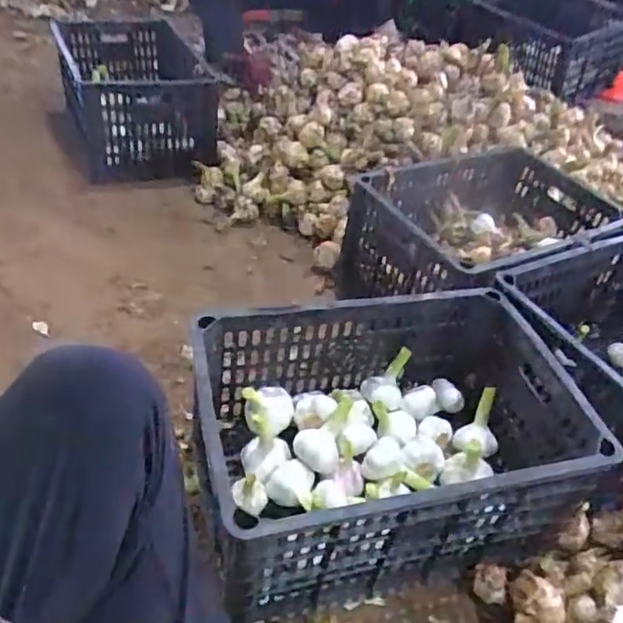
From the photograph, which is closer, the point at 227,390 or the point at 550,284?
the point at 227,390

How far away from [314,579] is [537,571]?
10.89 inches

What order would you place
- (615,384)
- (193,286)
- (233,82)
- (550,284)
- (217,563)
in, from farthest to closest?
(233,82), (193,286), (550,284), (615,384), (217,563)

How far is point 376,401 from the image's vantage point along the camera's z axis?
32.88 inches

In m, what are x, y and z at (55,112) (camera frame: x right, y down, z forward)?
(-0.695, -0.541, 1.583)

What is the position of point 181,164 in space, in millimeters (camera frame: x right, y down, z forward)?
(-293, -333, 1316)

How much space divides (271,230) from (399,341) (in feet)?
1.707

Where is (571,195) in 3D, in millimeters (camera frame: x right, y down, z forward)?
(556, -249, 1246)

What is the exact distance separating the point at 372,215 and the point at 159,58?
0.834 m

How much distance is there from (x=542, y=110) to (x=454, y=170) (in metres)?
0.562

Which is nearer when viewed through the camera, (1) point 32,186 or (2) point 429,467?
(2) point 429,467

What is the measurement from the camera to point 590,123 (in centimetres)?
167.1

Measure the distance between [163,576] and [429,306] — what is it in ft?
1.651

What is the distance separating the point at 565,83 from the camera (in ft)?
6.473

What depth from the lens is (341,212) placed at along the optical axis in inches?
48.09

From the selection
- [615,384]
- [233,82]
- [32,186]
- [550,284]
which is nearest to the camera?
[615,384]

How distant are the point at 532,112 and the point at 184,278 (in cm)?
99.4

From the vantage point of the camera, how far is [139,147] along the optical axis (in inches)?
50.55

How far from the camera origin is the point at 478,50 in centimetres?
158.3

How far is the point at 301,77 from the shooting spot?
1375 mm

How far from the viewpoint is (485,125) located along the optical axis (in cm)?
142.7

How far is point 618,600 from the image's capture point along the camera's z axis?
67.2 centimetres

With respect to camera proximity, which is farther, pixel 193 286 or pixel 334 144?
pixel 334 144
